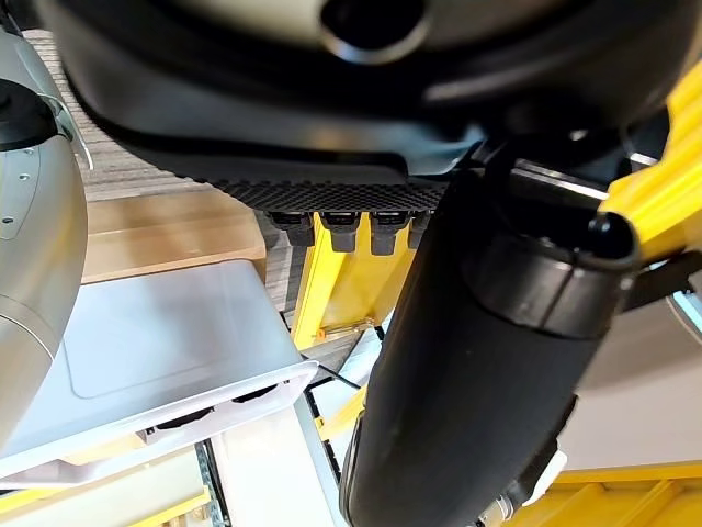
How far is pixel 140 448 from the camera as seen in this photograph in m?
0.810

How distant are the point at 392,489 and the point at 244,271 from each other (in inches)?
28.76

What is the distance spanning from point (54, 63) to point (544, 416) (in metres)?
0.749

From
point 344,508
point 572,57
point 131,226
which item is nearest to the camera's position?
point 572,57

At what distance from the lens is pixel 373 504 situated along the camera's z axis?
93 millimetres

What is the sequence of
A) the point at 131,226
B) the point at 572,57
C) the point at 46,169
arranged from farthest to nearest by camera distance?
the point at 131,226 → the point at 46,169 → the point at 572,57

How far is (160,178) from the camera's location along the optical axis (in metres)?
0.725

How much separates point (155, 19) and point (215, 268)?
0.766 m

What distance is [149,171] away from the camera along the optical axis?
0.703 meters

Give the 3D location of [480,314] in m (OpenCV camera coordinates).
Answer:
(0.021, 0.007, 0.059)

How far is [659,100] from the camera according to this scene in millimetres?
46

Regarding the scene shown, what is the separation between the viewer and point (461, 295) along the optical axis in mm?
60

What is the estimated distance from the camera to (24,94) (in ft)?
0.948

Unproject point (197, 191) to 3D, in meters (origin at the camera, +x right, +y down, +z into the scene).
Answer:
(-0.403, -0.202, 0.799)

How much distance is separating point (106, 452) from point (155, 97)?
97.9 centimetres

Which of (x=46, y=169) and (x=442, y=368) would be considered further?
(x=46, y=169)

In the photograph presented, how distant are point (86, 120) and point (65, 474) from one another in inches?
27.62

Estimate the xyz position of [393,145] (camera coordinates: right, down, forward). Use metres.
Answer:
(0.005, -0.022, 0.057)

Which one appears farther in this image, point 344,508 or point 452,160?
point 344,508

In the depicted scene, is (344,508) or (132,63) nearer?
(132,63)

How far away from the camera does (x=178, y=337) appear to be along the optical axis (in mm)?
632

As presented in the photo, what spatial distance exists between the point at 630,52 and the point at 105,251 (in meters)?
0.849

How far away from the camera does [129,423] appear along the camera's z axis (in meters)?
0.533
